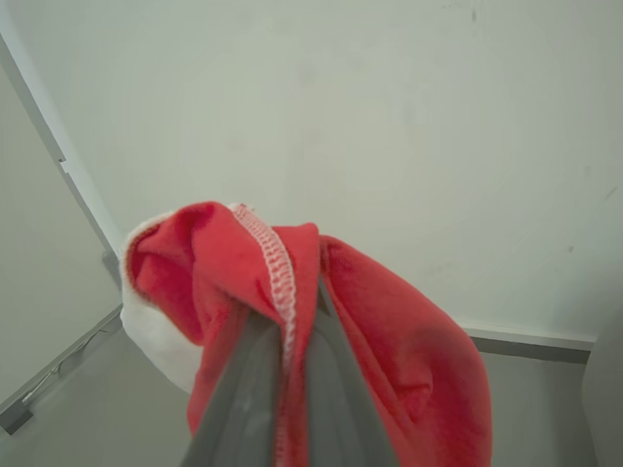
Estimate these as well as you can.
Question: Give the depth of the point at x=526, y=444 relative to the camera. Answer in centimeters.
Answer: Approximately 46 cm

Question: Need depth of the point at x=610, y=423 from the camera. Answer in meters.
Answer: Approximately 0.36 m

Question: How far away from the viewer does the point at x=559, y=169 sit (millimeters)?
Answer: Approximately 417 mm

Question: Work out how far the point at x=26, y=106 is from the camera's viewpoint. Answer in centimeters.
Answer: Approximately 65 cm

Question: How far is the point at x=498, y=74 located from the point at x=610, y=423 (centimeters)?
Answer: Approximately 45 cm

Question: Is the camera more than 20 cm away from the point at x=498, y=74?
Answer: Yes

